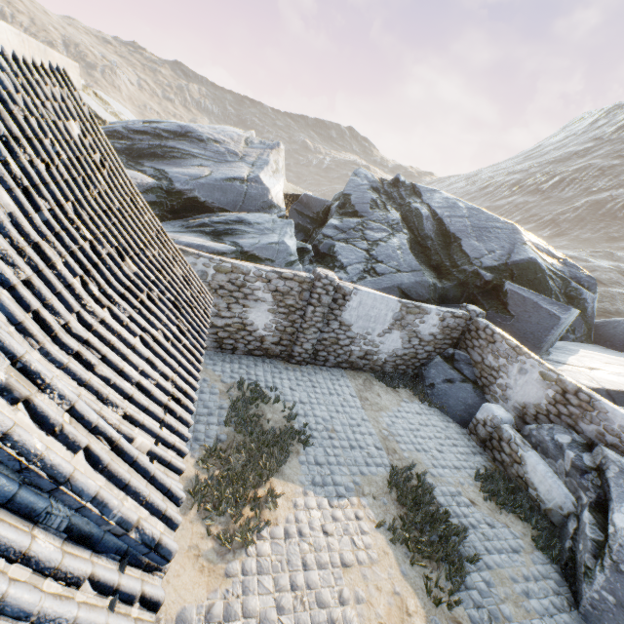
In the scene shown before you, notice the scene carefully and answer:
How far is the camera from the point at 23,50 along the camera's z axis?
3.41 m

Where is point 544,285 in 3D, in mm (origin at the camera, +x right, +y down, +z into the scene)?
(10528, -1214, 14125)

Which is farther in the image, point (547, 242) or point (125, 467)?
point (547, 242)

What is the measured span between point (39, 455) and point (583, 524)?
9538 millimetres

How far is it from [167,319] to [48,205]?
168 centimetres

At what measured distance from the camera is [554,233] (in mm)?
63125

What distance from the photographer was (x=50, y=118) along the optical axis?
3504 mm

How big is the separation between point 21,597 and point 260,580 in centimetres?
442

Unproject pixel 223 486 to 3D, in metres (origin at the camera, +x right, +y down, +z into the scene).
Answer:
(-1.66, 3.27, 5.86)

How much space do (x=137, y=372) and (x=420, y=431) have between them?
8.50 m

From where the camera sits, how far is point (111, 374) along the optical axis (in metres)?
2.65

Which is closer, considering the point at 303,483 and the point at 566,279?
the point at 303,483

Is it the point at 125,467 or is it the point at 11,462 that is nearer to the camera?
the point at 11,462

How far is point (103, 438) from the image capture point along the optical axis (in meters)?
2.05

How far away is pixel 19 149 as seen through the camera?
2.83m

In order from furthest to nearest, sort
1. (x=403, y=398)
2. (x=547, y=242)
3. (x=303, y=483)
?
1. (x=547, y=242)
2. (x=403, y=398)
3. (x=303, y=483)

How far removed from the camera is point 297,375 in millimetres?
9930

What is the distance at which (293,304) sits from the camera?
9602 mm

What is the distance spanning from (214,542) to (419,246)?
1457 centimetres

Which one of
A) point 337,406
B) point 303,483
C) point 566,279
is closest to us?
point 303,483

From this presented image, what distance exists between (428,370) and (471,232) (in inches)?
307

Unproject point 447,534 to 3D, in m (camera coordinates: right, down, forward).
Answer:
(2.74, 4.52, 6.32)

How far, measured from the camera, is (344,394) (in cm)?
980
